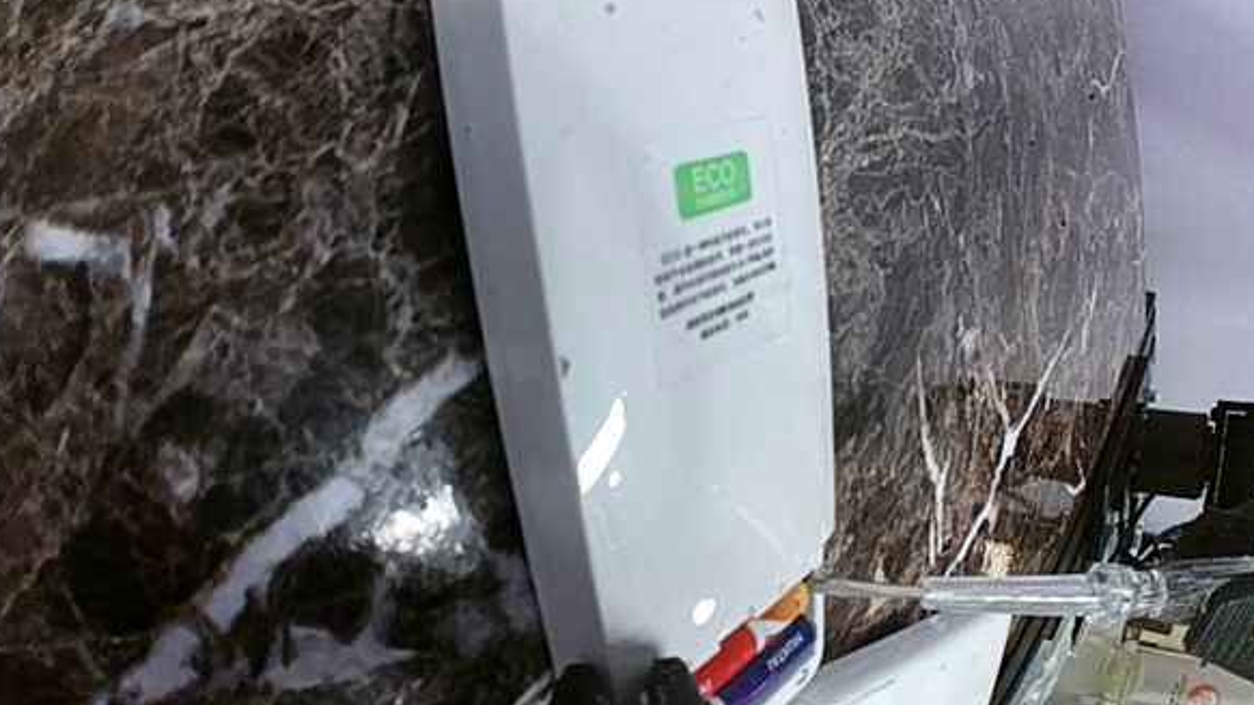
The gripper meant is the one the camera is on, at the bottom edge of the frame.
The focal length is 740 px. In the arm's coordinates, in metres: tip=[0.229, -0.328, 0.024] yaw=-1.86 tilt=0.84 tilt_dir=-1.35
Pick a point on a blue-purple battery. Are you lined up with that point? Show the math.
Blue-purple battery: pixel (778, 662)
Going straight down, the gripper lands at: (566, 658)
Error right in the picture ~ 0.037 m
Error up in the picture ~ -0.012 m
Picture right, in the arm's axes = (cos(yaw), sin(yaw)) = (cos(-1.86), sin(-1.86)) = (-0.285, -0.958)
Picture up, in the arm's axes = (-sin(yaw), cos(yaw)) = (0.958, -0.285)
Move = error right * picture right + error up * picture up = 0.037 * (-0.285, -0.958) + (-0.012) * (0.958, -0.285) = (-0.022, -0.032) m
Goal = tip + move = (0.229, -0.328) + (-0.022, -0.032) = (0.207, -0.360) m
Distance to move = sqrt((-0.022)**2 + (-0.032)**2) = 0.039 m
Lined up (within 0.02 m)? 0.039 >= 0.02, so no
